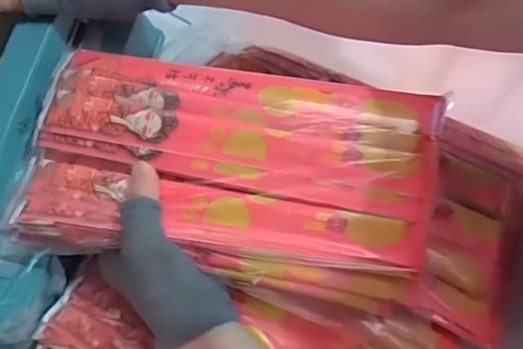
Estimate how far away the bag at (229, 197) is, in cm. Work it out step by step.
Edge pixels: (38, 145), (434, 200)
Actual size ≈ 27.9 cm
Size in pixels = √((434 - 38)² + (200 - 145)²) = 400 px
Focal length ≈ 470 px
Distance from the camera = focal length · actual size / size in pixels = 470 · 27.9 / 400 = 32.8 cm
